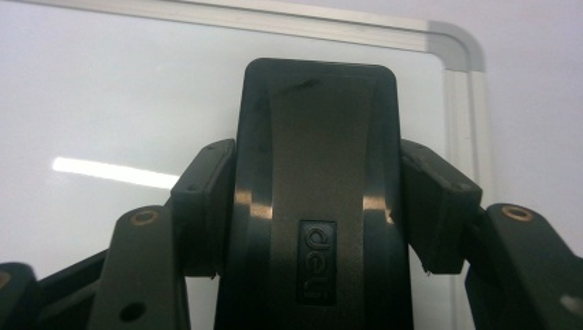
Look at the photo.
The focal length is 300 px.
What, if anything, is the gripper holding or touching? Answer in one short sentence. The gripper is holding a black block-shaped whiteboard eraser between its two fingers.
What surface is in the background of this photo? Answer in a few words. A whiteboard with a pale frame
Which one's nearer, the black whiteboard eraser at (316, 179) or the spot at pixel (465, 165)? The black whiteboard eraser at (316, 179)
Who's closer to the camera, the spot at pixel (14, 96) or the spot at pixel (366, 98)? The spot at pixel (366, 98)
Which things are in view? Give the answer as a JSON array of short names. ["black whiteboard eraser", "black gripper fingers", "framed whiteboard"]
